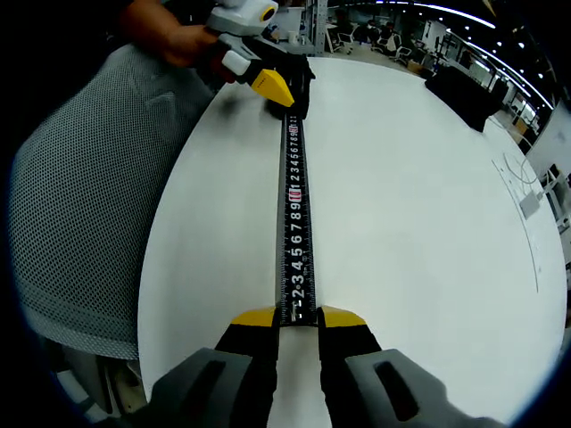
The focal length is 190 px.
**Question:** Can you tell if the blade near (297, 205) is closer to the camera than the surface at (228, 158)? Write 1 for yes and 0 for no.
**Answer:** 1

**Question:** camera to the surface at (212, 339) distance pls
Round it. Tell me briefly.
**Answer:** About 11 centimeters from the camera.

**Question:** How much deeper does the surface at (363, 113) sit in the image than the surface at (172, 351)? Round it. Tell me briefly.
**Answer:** About 14 centimeters.

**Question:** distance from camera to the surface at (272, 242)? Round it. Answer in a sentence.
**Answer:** It's about 15 centimeters away.

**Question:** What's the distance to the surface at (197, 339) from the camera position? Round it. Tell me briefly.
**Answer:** Roughly 11 centimeters.

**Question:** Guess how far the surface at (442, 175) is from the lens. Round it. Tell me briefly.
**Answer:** 19 centimeters.

